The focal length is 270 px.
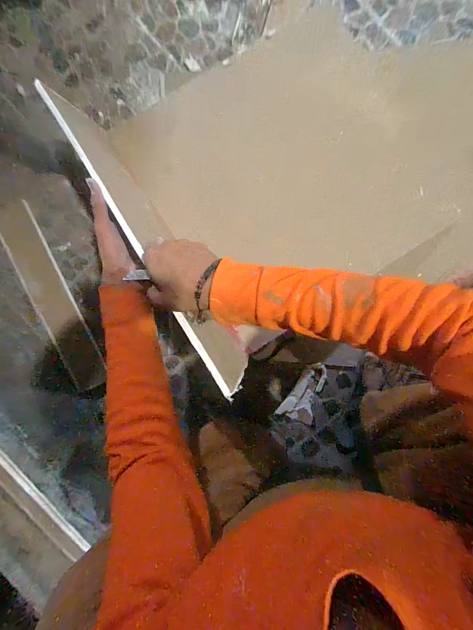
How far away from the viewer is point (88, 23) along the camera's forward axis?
1.919 feet

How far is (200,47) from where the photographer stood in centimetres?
56.4

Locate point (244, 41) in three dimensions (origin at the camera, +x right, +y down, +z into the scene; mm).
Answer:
(16, -556, 551)

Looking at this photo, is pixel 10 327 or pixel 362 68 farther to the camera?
pixel 10 327

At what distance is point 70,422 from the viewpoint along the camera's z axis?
23.39 inches

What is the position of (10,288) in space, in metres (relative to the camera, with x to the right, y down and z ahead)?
(-0.553, -0.064, 0.662)

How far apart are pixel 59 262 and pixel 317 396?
69.3 centimetres

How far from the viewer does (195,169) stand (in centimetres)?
50.2

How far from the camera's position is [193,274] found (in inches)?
11.98

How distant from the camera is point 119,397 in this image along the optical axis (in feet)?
1.237

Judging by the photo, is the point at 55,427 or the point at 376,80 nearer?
the point at 376,80

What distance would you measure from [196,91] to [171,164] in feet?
0.402

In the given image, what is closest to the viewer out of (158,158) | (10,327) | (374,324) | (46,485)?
(374,324)

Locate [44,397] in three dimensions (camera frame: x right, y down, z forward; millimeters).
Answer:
(-424, 183, 598)

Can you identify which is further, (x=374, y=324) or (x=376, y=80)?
(x=376, y=80)

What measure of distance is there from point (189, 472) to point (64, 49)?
90.5cm

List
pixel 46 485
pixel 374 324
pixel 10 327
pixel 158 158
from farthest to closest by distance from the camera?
pixel 10 327
pixel 46 485
pixel 158 158
pixel 374 324

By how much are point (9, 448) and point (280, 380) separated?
0.588 metres

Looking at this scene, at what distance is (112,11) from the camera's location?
574mm

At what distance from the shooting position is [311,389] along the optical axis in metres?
0.635

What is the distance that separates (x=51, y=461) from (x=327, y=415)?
23.46 inches

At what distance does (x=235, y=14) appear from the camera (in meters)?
0.548

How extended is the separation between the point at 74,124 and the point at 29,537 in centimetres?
80.7
